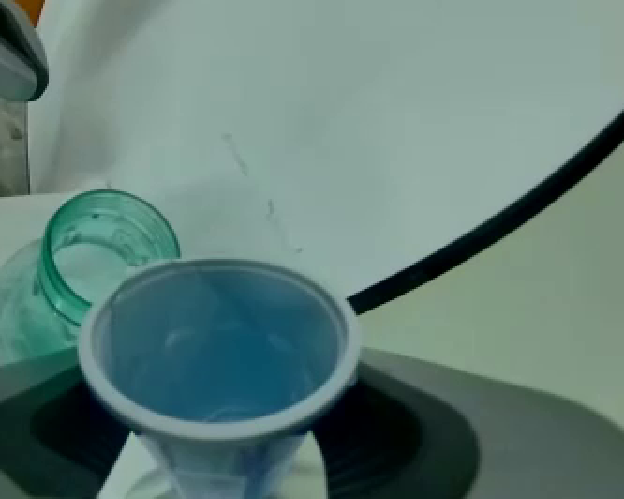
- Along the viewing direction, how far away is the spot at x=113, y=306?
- approx. 7.2cm
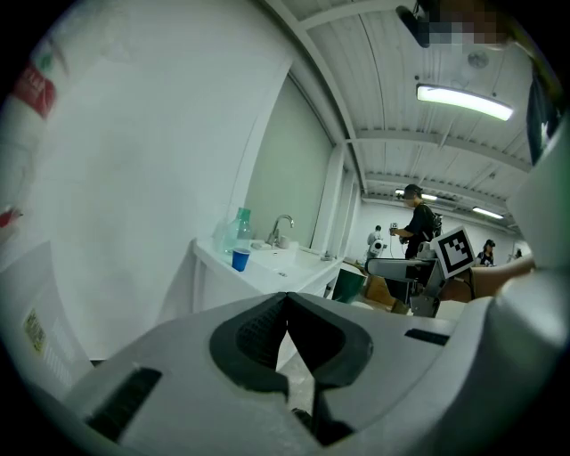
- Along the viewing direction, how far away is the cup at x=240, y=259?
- approx. 46.5cm
